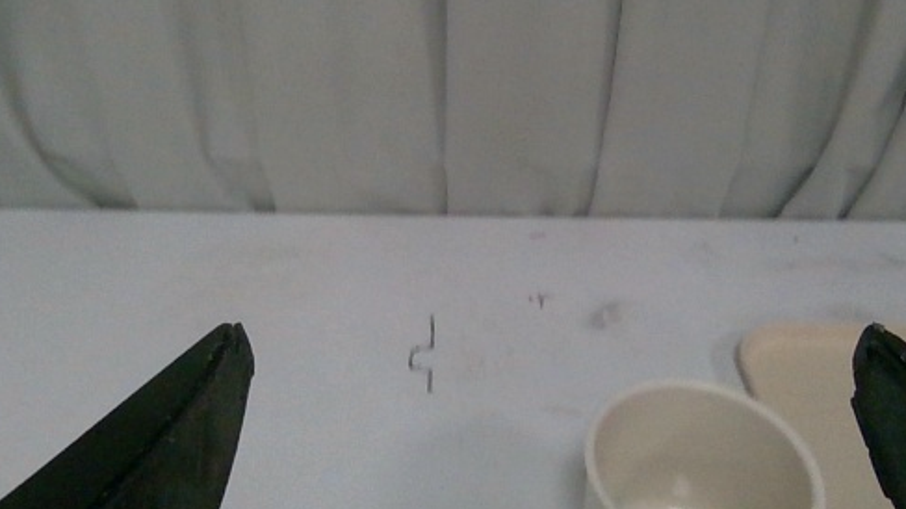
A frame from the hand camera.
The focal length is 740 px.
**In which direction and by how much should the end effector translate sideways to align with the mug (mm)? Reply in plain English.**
Roughly 109 mm right for the mug.

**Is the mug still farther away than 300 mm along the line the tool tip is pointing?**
No

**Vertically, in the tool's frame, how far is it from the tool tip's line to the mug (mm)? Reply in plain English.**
Estimate: 261 mm down.

